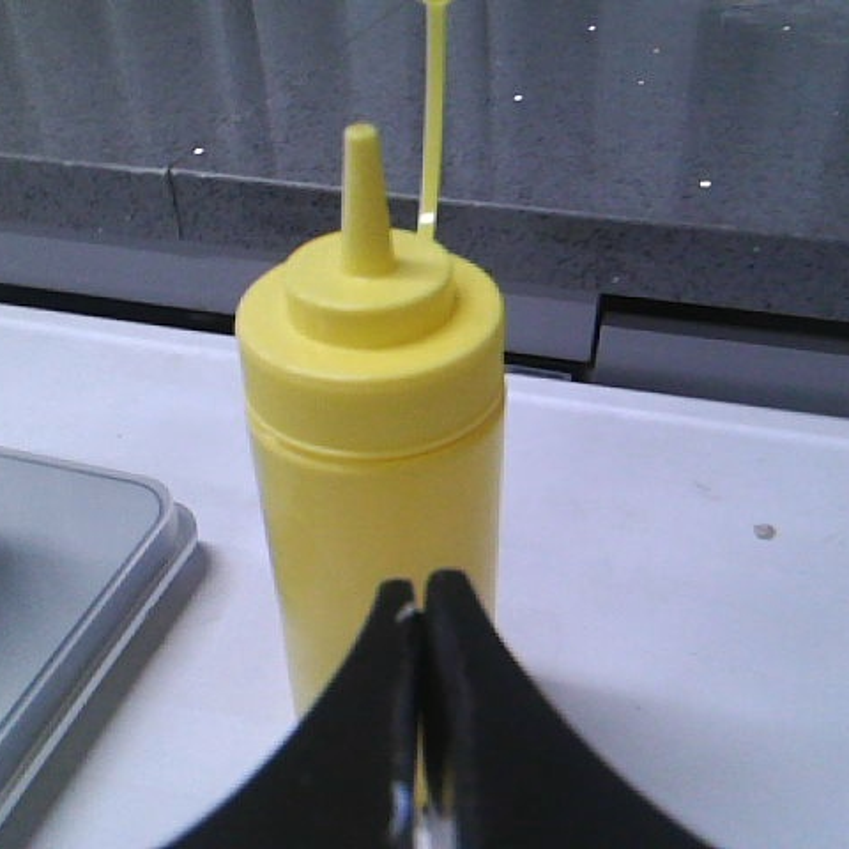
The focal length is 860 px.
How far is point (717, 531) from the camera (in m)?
0.354
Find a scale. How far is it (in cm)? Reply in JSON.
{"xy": [71, 549], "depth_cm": 30.7}
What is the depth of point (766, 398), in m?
0.430
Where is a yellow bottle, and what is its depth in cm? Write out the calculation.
Position in the image: (370, 336)
Endpoints: (249, 429), (503, 394)
Size in the image = √((503 − 249)² + (429 − 394)²) = 256 px
Real size ≈ 5.6 cm
Depth = focal length × real size ÷ size in the image = 860 × 5.6 ÷ 256 = 18.8 cm
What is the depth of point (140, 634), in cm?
31.9
